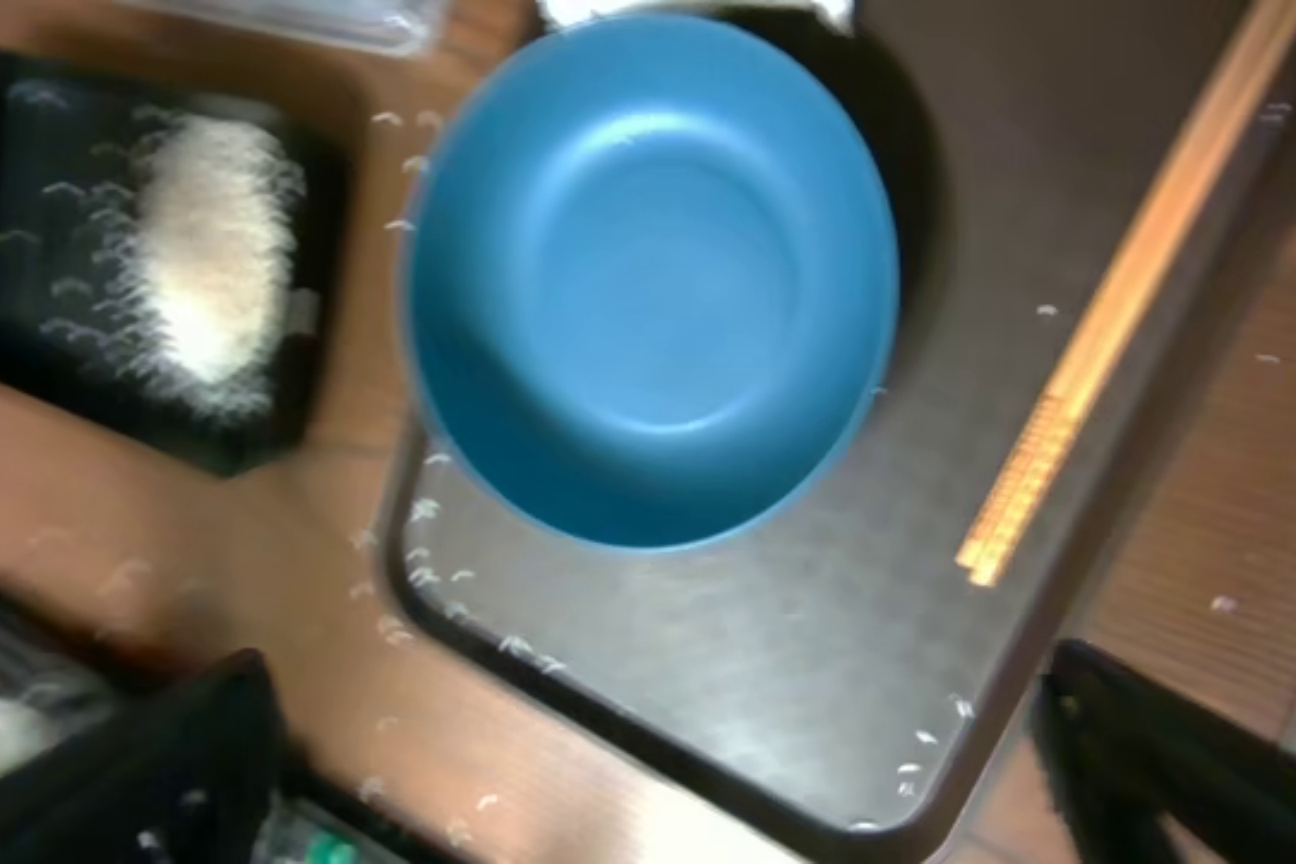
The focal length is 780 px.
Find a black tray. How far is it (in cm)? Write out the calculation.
Position in the image: (44, 123)
Opposite edges: (98, 420), (164, 86)
Apparent size = √((164 − 98)² + (420 − 86)²) = 340 px
True size ≈ 19.2 cm
Distance = focal length × true size ÷ apparent size = 780 × 19.2 ÷ 340 = 44.0 cm
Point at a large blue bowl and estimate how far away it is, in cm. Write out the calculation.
Position in the image: (654, 284)
Opposite edges: (406, 282), (896, 282)
Apparent size = 896 − 406 = 490 px
True size ≈ 19.6 cm
Distance = focal length × true size ÷ apparent size = 780 × 19.6 ÷ 490 = 31.2 cm
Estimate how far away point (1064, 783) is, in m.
0.090
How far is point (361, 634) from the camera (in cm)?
41.9
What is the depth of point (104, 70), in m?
0.410
